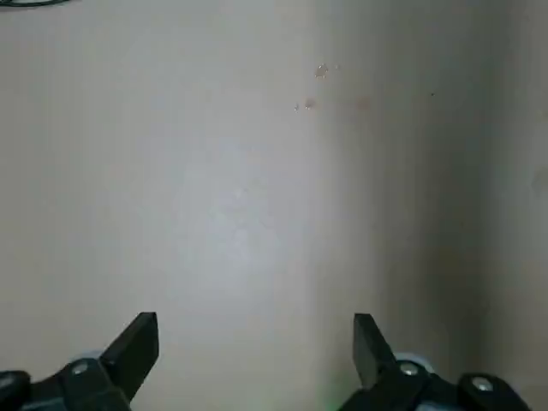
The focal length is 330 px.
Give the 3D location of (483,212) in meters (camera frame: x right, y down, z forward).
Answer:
(0.352, 0.004, 0.558)

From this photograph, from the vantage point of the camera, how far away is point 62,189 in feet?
1.937

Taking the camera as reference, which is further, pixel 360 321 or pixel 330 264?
pixel 330 264

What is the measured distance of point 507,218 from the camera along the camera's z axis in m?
0.558

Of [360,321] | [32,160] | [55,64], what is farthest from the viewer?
[32,160]

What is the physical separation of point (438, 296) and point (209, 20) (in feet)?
1.990

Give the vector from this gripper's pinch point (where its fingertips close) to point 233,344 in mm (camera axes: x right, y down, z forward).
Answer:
(-73, 210, 486)

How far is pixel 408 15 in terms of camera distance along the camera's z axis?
19.54 inches

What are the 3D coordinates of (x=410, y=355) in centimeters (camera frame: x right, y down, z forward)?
(25.7, 27.8, 62.9)

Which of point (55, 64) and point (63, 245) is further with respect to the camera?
point (63, 245)

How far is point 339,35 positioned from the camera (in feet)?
1.667

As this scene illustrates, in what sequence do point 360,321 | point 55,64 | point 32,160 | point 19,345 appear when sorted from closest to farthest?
1. point 360,321
2. point 55,64
3. point 32,160
4. point 19,345

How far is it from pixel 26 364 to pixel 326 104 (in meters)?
0.783

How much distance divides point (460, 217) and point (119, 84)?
61.1cm

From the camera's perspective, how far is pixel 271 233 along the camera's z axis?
1.925 ft

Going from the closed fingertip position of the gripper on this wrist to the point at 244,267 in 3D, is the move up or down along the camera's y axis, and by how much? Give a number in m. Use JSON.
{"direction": "down", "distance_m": 0.053}

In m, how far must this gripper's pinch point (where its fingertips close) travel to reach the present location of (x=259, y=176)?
0.424

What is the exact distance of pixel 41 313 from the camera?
2.137 feet

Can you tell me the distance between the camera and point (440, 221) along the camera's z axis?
1.854 feet

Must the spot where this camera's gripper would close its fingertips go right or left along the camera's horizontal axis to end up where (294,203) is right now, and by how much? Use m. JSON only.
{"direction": "right", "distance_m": 0.042}

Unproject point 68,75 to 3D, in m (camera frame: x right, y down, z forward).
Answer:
(-0.343, -0.222, 0.543)

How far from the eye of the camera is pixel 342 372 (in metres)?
0.643

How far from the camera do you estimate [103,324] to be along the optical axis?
64.9 cm

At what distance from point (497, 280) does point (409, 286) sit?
0.152 metres

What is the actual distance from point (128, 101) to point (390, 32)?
0.433 meters

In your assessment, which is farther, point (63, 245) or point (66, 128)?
point (63, 245)

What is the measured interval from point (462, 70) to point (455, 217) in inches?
9.29
